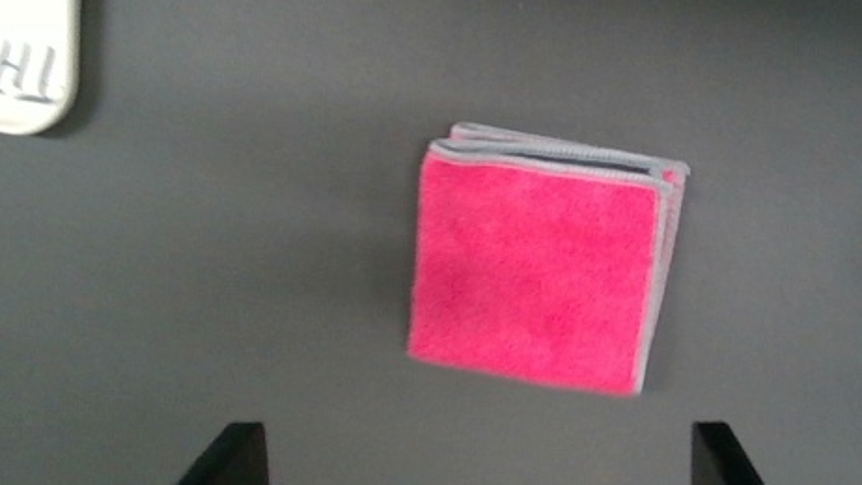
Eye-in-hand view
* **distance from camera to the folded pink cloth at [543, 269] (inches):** 14.0
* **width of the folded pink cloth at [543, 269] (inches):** 4.9
